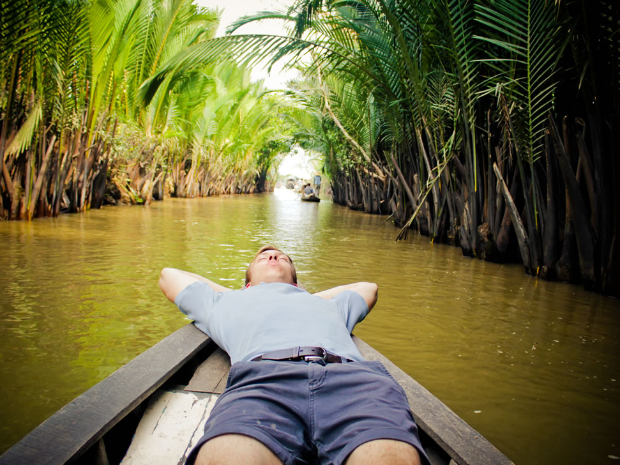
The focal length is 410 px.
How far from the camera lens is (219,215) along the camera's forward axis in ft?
35.8

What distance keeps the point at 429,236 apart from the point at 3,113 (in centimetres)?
765

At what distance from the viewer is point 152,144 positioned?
13008 mm

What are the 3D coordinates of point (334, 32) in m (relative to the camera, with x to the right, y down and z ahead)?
(0.42, -3.50, 7.10)

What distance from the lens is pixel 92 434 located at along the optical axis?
3.33ft

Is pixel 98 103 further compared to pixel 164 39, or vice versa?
pixel 164 39

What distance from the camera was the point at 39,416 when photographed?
1602mm

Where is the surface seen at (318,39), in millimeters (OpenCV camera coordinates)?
(122, -2824, 5969)

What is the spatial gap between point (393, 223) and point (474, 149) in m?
5.93

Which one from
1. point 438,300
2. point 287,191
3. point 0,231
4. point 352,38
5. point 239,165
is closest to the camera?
point 438,300

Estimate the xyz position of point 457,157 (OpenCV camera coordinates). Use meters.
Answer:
(2.17, -1.10, 5.97)

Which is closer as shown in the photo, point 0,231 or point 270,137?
point 0,231

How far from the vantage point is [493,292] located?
4036 mm

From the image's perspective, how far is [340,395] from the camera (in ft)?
3.92

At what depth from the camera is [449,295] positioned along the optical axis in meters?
3.86

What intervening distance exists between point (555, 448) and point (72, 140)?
28.2ft

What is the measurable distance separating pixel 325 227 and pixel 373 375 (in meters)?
8.27

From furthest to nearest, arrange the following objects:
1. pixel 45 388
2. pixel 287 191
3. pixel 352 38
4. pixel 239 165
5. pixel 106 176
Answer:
pixel 287 191 → pixel 239 165 → pixel 106 176 → pixel 352 38 → pixel 45 388

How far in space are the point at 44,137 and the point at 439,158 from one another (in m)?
6.52

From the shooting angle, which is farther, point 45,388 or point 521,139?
point 521,139

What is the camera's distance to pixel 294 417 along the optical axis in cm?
115

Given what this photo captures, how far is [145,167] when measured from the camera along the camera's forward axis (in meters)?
13.3

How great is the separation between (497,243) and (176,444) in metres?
5.26
